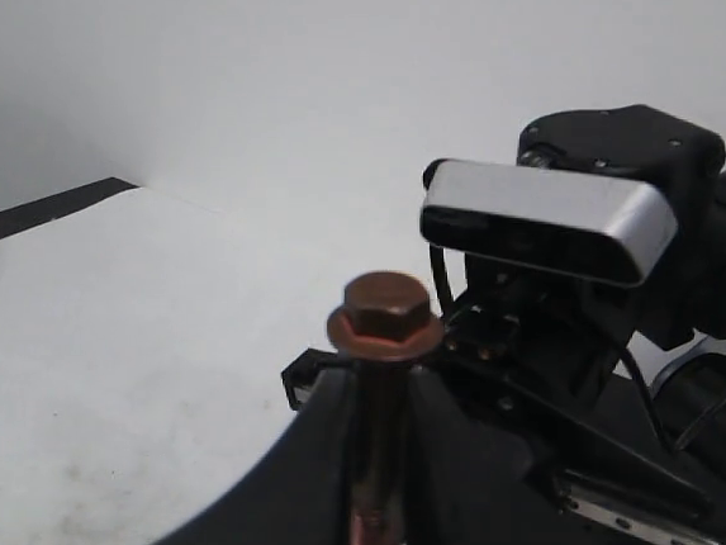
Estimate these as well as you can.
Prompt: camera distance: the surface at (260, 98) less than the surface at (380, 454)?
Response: no

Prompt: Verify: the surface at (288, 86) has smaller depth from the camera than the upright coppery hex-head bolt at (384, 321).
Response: no

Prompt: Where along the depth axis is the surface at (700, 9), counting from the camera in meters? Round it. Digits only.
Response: 0.56

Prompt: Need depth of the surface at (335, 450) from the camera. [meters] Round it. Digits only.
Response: 0.09

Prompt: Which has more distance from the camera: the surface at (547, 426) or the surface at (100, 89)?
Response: surface at (100, 89)

